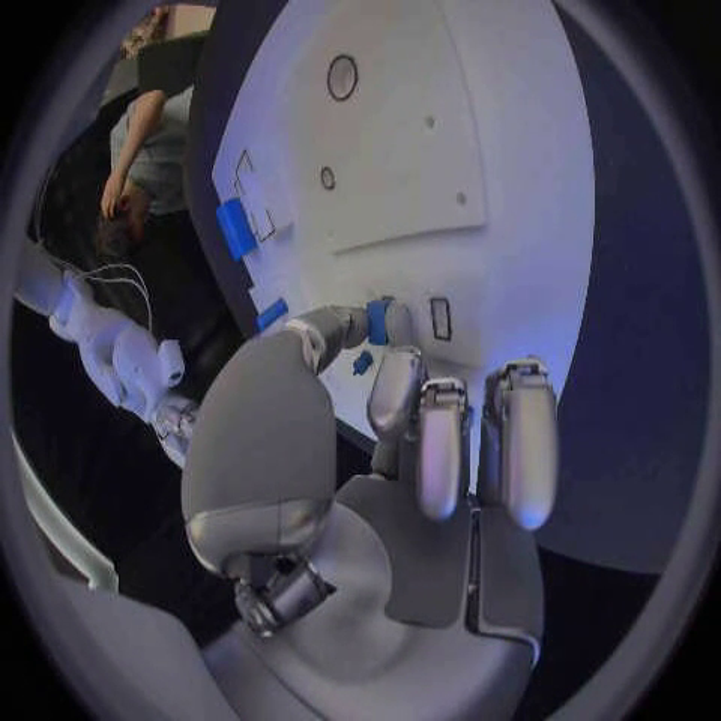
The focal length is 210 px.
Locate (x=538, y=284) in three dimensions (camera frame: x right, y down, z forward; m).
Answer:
(0.084, -0.030, 0.075)

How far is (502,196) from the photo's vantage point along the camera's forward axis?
0.220 feet

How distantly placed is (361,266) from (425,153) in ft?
0.26

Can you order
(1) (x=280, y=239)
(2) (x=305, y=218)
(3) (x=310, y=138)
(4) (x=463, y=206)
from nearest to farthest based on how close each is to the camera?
1. (4) (x=463, y=206)
2. (3) (x=310, y=138)
3. (2) (x=305, y=218)
4. (1) (x=280, y=239)

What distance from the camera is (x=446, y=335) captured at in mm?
126

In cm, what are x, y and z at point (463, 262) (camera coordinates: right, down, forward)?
(5.3, -4.2, 9.6)

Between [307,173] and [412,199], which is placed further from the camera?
[307,173]

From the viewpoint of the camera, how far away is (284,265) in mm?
208

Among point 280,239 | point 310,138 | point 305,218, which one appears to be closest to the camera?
point 310,138

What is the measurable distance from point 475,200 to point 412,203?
0.03m

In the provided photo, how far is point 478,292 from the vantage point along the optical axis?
99 mm

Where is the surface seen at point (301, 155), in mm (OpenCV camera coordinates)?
(-44, -117, 115)

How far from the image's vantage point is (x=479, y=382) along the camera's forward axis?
12.7 cm

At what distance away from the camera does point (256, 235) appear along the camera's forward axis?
0.707 ft

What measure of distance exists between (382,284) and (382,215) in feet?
0.13

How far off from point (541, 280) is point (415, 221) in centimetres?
6.8

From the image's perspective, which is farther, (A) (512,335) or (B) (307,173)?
(B) (307,173)

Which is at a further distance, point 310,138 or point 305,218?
point 305,218

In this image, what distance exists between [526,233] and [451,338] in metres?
0.07

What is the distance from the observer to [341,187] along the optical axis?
0.11 m

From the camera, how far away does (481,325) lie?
0.352ft

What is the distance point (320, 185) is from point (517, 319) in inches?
5.52

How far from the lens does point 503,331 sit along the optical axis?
100 mm
